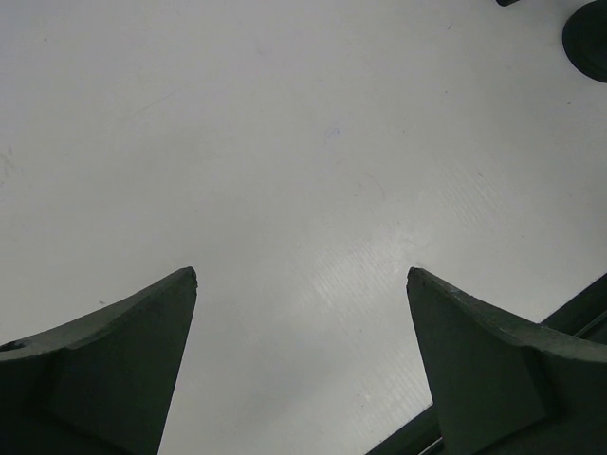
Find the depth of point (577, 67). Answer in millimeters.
Somewhere near 460 mm.
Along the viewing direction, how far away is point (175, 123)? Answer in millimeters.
The camera is 424 mm from point (175, 123).
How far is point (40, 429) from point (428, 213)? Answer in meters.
They're about 0.399 m apart.
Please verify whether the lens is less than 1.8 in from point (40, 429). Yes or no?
No
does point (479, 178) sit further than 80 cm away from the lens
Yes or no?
No
